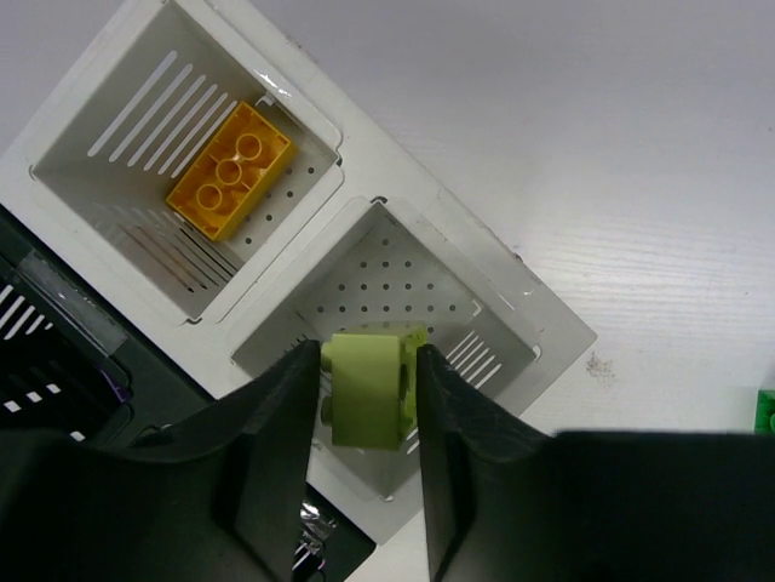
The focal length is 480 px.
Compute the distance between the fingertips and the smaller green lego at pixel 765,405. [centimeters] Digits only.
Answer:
27.0
